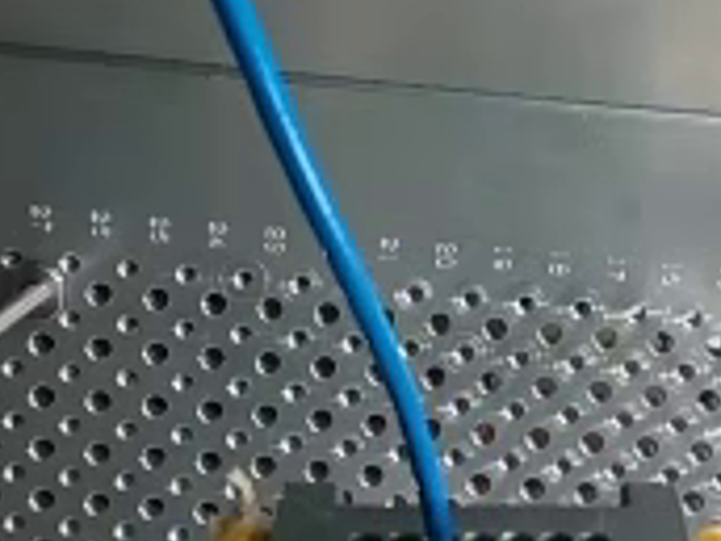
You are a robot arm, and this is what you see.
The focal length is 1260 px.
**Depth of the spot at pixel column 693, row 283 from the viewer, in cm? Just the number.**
43.8

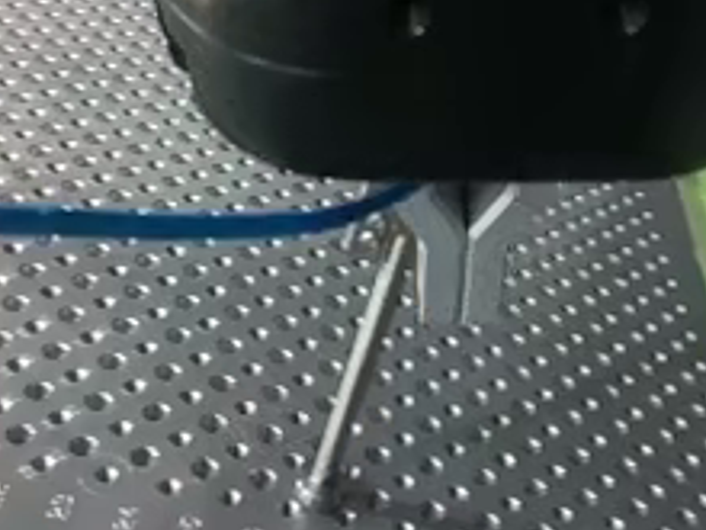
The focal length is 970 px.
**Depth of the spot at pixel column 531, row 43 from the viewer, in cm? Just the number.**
8.1

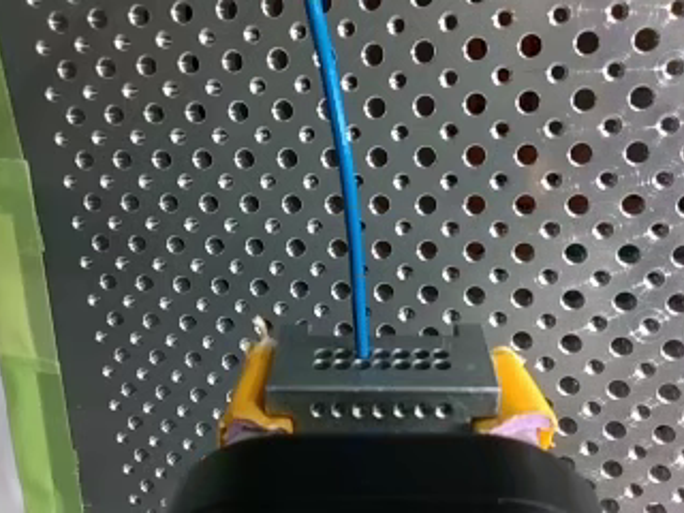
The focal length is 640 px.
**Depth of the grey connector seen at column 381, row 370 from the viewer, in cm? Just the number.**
11.1

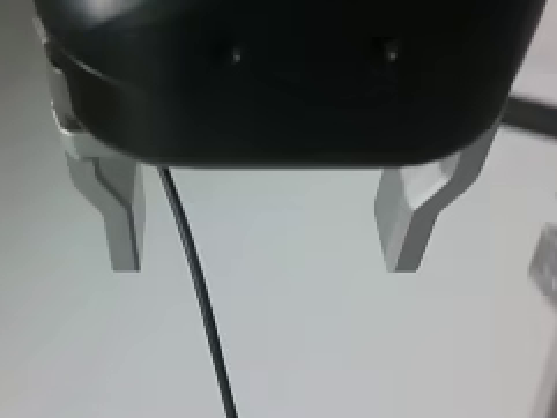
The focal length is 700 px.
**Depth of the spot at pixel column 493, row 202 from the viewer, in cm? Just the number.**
54.6

